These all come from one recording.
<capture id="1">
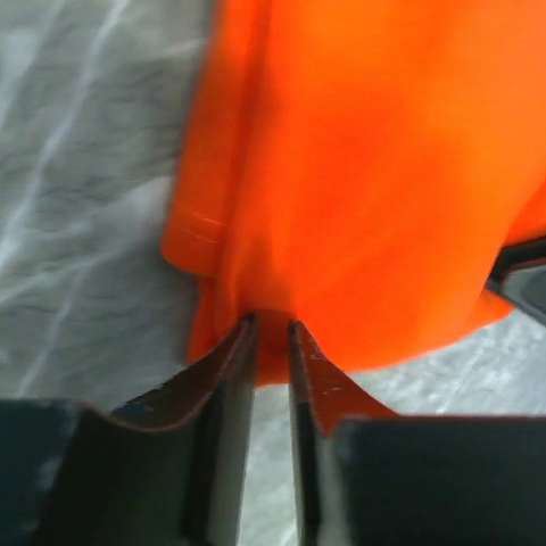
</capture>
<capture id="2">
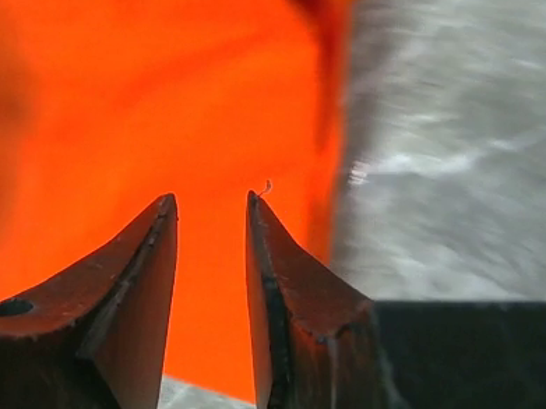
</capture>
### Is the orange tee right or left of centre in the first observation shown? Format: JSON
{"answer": "right"}

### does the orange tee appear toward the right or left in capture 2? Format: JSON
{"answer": "left"}

